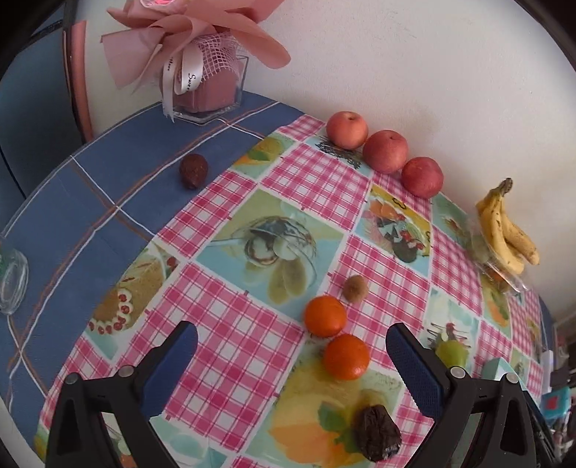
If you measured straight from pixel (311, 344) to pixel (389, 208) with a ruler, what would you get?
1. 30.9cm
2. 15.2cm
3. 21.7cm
3

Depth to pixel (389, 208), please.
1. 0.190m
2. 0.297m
2

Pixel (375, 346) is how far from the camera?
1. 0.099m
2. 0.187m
2

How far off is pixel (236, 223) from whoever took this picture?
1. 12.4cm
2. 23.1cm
2

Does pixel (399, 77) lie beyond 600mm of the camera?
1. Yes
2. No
2

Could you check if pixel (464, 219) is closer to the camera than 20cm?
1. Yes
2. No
2

